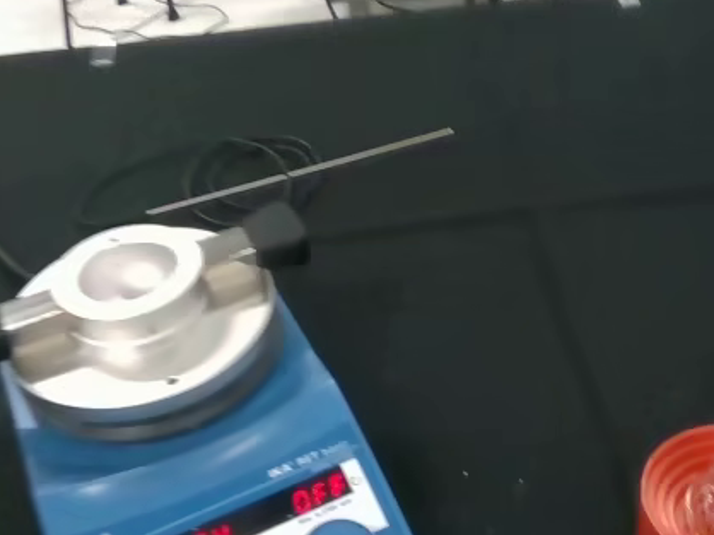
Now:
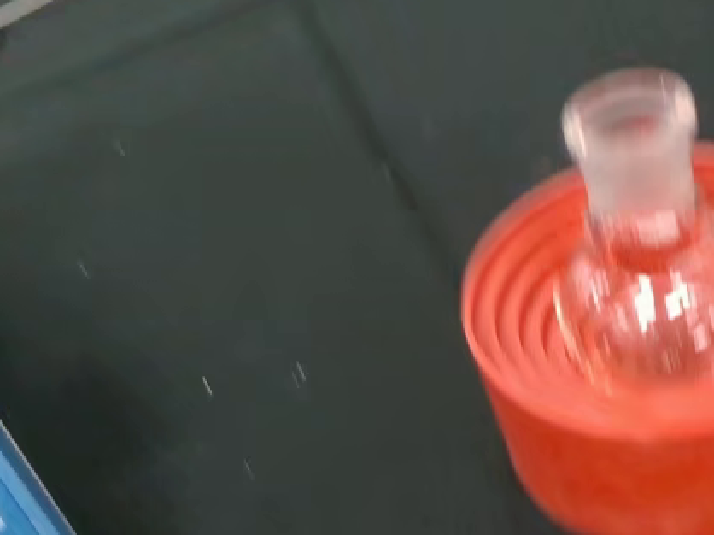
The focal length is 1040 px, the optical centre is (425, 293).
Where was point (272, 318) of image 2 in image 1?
[505, 444]
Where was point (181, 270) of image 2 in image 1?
[451, 396]
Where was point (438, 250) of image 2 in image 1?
[607, 431]
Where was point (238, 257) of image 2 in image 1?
[486, 398]
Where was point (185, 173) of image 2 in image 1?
[453, 330]
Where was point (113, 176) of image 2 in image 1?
[406, 318]
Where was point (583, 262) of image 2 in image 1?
[708, 482]
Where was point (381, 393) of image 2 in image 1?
[568, 508]
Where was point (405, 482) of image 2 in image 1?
out of view
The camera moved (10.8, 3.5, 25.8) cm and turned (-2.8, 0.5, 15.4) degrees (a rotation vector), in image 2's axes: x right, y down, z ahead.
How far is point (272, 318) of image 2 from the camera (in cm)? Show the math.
Same point in image 1: (505, 444)
Lens distortion: small
With the camera's turn undone = (505, 444) rotated by (2.8, -0.5, -15.4) degrees = (526, 368)
Parallax in x = 526 - 272 = 254 px
Pixels from centre = 526 - 425 = 101 px
Depth = (focal length · move right - pixels from centre · move ahead) / parallax = (1040 · 10.8 - 101 · 25.8) / 254 = (11232 - 2605.8) / 254 = 8626.2 / 254 = 34.0 cm
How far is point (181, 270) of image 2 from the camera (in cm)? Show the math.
Same point in image 1: (451, 396)
Lens distortion: small
With the camera's turn undone = (451, 396) rotated by (2.8, -0.5, -15.4) degrees = (461, 336)
Parallax in x = 461 - 181 = 280 px
Pixels from centre = 461 - 425 = 36 px
Depth = (focal length · move right - pixels from centre · move ahead) / parallax = (1040 · 10.8 - 36 · 25.8) / 280 = (11232 - 928.8) / 280 = 10303.2 / 280 = 36.8 cm
